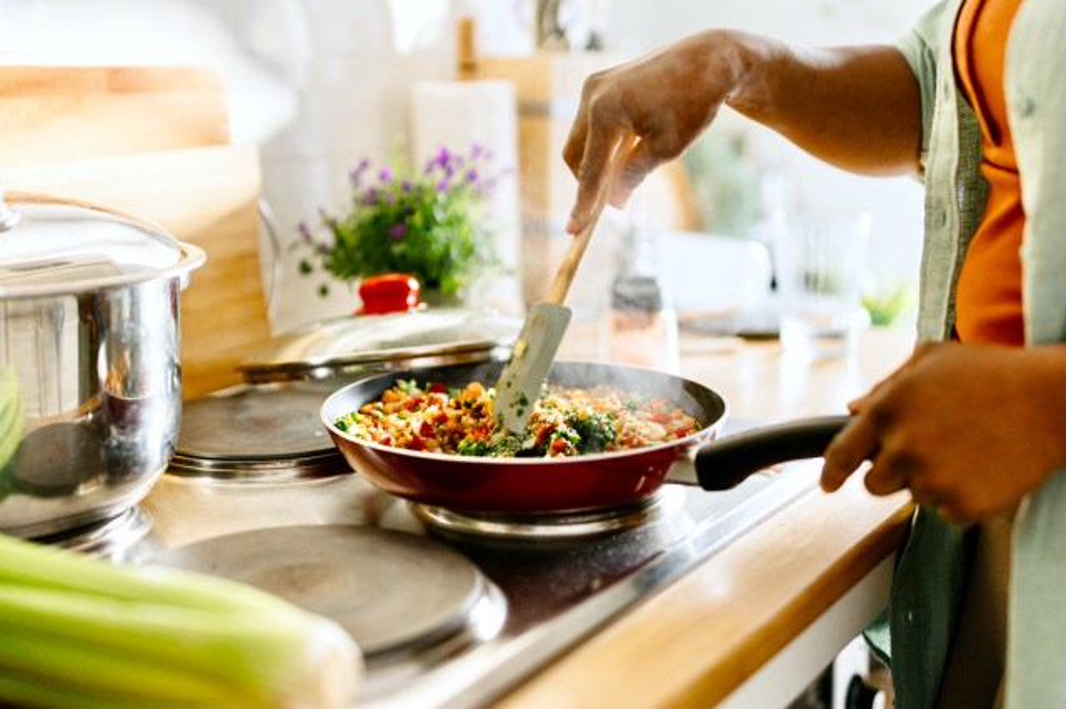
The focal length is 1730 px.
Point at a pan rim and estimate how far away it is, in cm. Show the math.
Position in the image: (545, 460)
Edge pixels: (328, 430), (722, 426)
Size in pixels = sqrt((722 - 328)^2 + (430 - 426)^2) = 394 px
True size ≈ 24.5 cm
Distance from the camera = focal length * true size / size in pixels = 1730 * 24.5 / 394 = 107.6 cm
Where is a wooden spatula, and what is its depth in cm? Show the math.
Position in the image: (547, 323)
Edge pixels: (503, 423), (630, 140)
Size in pixels = sqrt((630 - 503)^2 + (423 - 140)^2) = 310 px
True size ≈ 20.1 cm
Distance from the camera = focal length * true size / size in pixels = 1730 * 20.1 / 310 = 112.2 cm
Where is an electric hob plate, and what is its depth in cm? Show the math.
Position in the image: (357, 581)
Edge pixels: (154, 558), (500, 611)
Size in pixels = sqrt((500 - 154)^2 + (611 - 558)^2) = 350 px
True size ≈ 19.8 cm
Distance from the camera = focal length * true size / size in pixels = 1730 * 19.8 / 350 = 97.9 cm
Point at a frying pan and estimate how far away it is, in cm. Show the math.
Position in the image: (572, 471)
Edge pixels: (342, 451), (836, 431)
Size in pixels = sqrt((836 - 342)^2 + (451 - 431)^2) = 494 px
True size ≈ 29.8 cm
Distance from the camera = focal length * true size / size in pixels = 1730 * 29.8 / 494 = 104.4 cm
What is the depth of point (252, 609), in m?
0.81
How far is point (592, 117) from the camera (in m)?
1.19
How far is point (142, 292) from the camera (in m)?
1.00
